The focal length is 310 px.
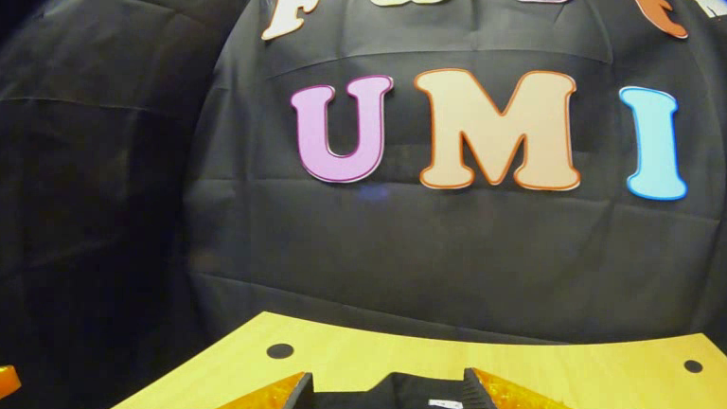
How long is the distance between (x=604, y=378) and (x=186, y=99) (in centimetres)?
132.7

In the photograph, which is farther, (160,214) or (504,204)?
(160,214)

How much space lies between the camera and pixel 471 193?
65.6 cm

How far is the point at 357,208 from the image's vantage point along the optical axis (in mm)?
767

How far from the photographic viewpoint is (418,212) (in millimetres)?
706

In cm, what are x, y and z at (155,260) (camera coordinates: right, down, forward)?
(-70.0, 17.1, 85.9)

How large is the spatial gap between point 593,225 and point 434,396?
0.513m

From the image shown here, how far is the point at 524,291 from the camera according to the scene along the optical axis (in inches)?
23.77

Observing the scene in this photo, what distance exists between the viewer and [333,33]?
77.5 centimetres

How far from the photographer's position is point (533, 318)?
1.939 feet

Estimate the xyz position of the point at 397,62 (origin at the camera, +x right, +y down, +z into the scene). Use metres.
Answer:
(0.076, -0.410, 0.710)

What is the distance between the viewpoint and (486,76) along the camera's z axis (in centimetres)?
62.6

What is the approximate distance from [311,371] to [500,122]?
2.223ft

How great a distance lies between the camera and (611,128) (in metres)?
0.510

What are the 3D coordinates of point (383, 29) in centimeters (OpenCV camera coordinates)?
(4.4, -54.5, 72.1)

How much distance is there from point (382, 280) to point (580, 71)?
0.765 metres

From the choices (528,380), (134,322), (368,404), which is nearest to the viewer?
(368,404)

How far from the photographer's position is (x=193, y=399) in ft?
1.101

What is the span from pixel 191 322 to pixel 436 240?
0.986 m

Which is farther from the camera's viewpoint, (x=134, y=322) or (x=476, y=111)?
(x=134, y=322)

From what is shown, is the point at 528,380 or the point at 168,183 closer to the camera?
the point at 528,380

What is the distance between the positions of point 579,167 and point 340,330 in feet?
2.149

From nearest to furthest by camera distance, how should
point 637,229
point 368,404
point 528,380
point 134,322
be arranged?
point 368,404 < point 528,380 < point 637,229 < point 134,322
